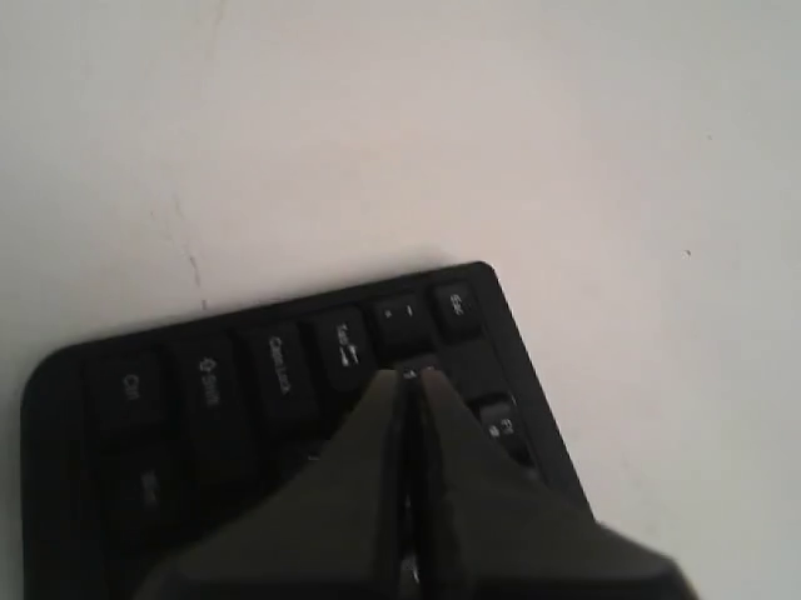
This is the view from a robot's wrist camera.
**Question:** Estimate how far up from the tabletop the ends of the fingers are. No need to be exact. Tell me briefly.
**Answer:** To bring its tips level with the tabletop, the hand must descend 70 millimeters.

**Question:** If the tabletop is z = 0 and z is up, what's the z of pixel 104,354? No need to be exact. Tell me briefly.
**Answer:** Measured up from the tabletop, pixel 104,354 is at 15 millimeters.

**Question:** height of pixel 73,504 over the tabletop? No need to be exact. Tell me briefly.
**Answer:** Relative to the tabletop, the height of pixel 73,504 is 15 millimeters.

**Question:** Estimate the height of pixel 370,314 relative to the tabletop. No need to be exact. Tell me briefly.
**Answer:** Pixel 370,314 is 20 millimeters above the tabletop.

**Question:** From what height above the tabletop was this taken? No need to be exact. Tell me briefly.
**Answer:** The camera is 188 millimeters above the tabletop.

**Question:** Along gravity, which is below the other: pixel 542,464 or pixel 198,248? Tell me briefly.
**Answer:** Of pixel 542,464 and pixel 198,248, pixel 198,248 is lower.

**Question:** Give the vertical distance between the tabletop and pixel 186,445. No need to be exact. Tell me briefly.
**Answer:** Relative to the tabletop, the height of pixel 186,445 is 18 millimeters.

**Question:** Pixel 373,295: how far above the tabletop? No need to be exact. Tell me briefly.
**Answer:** Measured up from the tabletop, pixel 373,295 is at 18 millimeters.

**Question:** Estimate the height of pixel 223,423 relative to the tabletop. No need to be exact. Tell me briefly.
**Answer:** Measured up from the tabletop, pixel 223,423 is at 20 millimeters.

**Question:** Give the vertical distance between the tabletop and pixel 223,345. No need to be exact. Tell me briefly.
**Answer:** Relative to the tabletop, the height of pixel 223,345 is 19 millimeters.

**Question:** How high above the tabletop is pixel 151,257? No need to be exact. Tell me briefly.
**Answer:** Relative to the tabletop, the height of pixel 151,257 is 0 millimeters.

